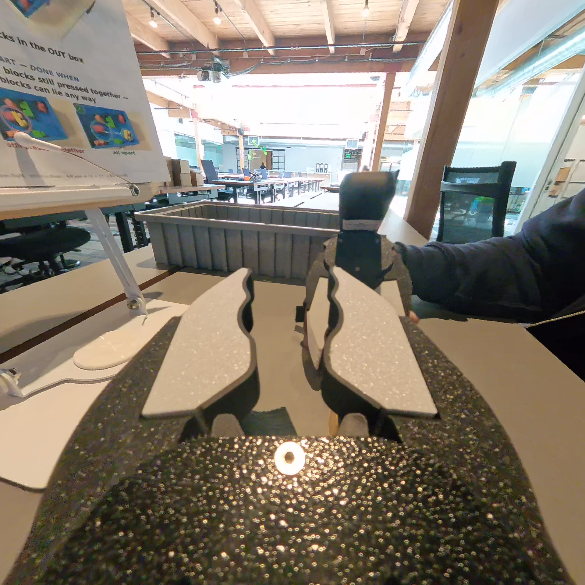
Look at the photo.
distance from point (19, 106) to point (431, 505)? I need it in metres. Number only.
0.343

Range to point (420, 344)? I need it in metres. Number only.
0.080

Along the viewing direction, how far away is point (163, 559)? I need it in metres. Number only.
0.037

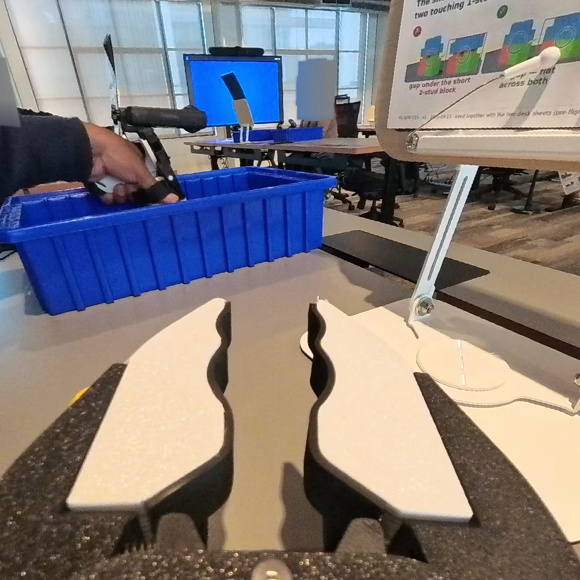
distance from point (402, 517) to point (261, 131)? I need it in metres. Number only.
4.029

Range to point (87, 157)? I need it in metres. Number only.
0.463

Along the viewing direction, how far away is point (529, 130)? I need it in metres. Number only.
0.252

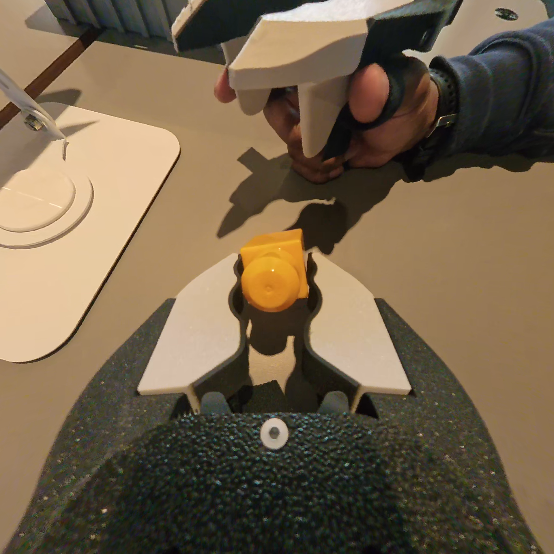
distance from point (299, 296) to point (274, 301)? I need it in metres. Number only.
0.018

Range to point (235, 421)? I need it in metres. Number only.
0.051

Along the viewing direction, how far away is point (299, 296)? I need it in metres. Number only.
0.117

